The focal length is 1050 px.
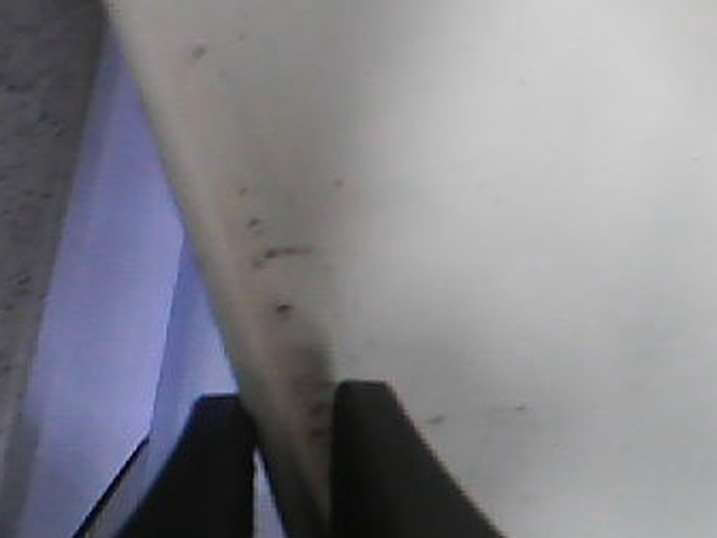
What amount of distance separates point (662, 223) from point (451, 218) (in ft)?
0.09

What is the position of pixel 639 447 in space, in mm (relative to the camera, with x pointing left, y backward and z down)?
(-36, -142, 23)

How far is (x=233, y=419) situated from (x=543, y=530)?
0.05 meters

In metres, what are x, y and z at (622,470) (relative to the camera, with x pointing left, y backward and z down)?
(-0.034, -0.141, 0.026)

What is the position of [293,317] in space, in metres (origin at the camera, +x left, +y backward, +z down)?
(0.008, -0.127, 0.006)

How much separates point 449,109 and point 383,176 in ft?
0.04

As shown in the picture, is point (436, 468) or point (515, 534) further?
point (515, 534)

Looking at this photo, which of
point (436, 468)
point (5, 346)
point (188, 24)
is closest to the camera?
point (436, 468)

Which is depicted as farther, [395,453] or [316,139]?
[316,139]

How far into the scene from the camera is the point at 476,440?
0.14m

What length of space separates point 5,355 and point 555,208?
18.0cm

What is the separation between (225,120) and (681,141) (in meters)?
0.06

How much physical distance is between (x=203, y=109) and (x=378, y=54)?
0.074ft

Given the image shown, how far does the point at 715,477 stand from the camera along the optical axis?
145mm

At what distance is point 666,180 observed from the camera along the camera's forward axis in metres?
0.14

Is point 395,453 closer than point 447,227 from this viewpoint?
Yes

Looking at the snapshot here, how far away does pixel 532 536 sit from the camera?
0.462 ft

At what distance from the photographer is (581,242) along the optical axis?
136 millimetres

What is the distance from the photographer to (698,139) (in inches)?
5.42

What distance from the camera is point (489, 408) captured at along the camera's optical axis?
0.447 feet

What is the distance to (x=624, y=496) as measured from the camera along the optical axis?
0.14 meters

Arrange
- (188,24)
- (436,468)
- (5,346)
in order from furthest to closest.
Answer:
(5,346) → (188,24) → (436,468)

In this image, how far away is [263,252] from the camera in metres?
0.13
